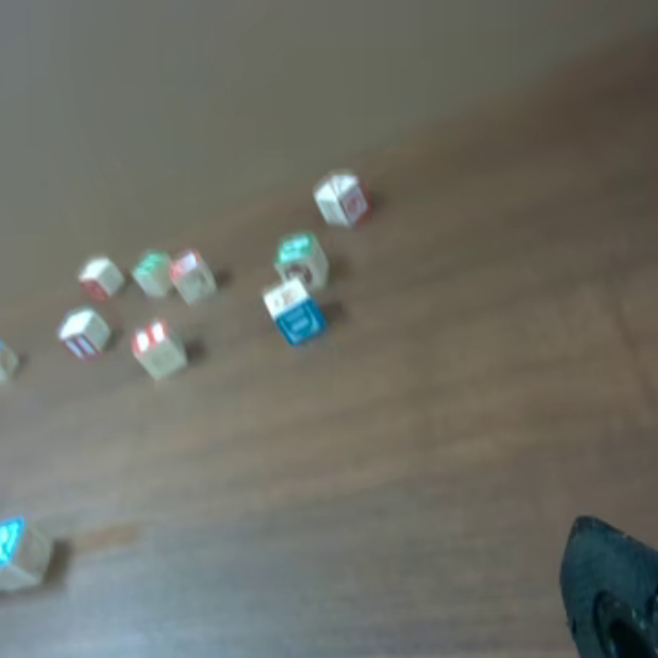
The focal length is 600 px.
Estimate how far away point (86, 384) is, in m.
0.518
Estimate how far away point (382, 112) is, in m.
0.570
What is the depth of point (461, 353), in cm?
34.3
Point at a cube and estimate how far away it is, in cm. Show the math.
Location: (159, 350)
Edges: (140, 329), (176, 370)
Span in the image = √((176 - 140)² + (370 - 329)²) = 55 px
True span ≈ 4.4 cm
Distance from the camera = focal length · true span / span in the image = 600 · 4.4 / 55 = 48.0 cm
